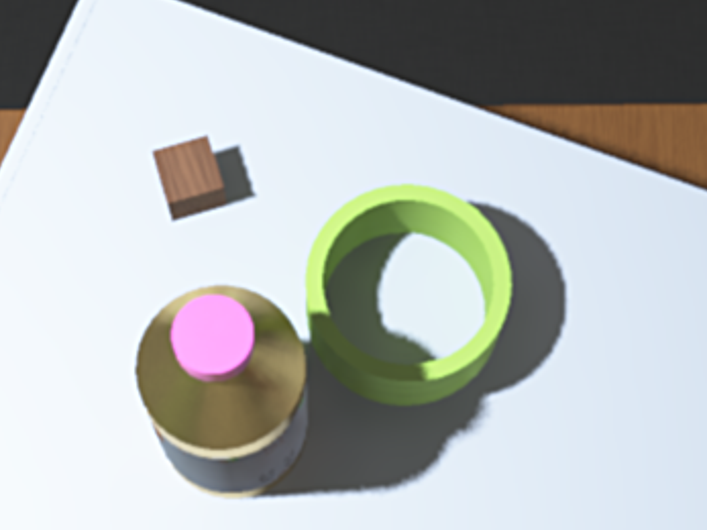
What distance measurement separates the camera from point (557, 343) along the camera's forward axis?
2.757 feet

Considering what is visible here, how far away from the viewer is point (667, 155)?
3.861 ft

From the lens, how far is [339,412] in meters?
0.829

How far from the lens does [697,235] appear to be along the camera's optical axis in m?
0.857

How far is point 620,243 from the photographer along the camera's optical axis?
855 millimetres

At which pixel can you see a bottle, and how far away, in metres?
(225,390), 0.686 metres

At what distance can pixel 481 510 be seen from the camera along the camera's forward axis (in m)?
0.817

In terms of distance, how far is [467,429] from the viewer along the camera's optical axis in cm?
82.8

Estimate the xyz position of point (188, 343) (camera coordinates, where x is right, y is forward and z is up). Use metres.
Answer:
(-0.061, 0.668, -0.029)

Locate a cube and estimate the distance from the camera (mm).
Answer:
[190,178], 832 mm

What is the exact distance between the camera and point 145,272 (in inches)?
33.35
